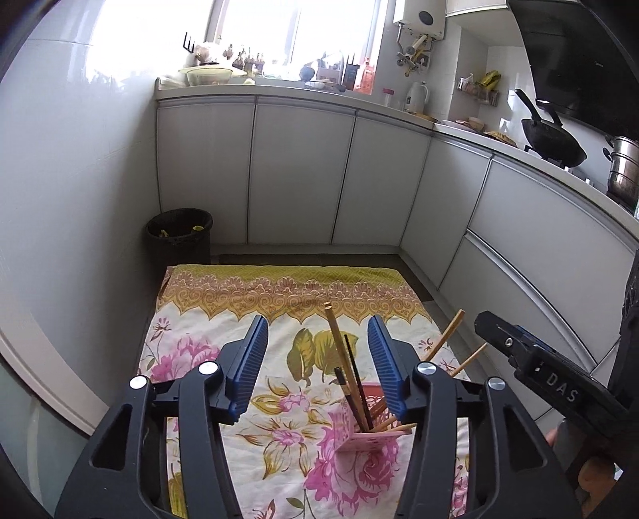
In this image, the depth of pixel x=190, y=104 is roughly 695 mm.
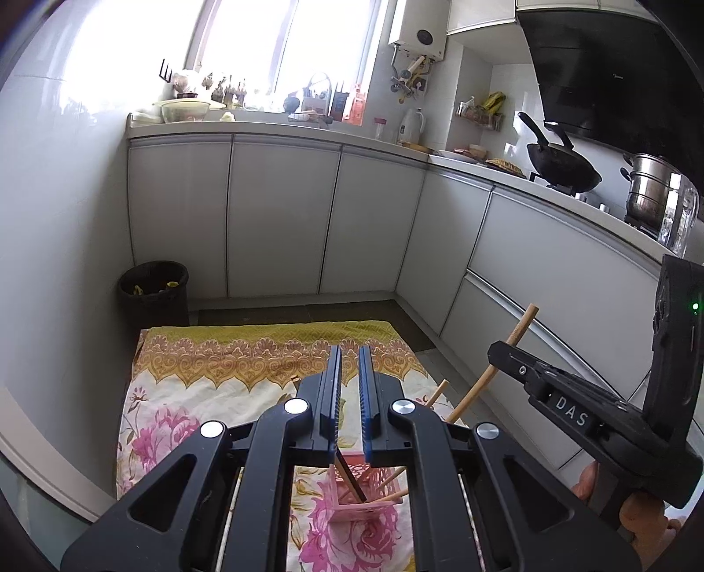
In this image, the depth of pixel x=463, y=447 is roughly 63 mm.
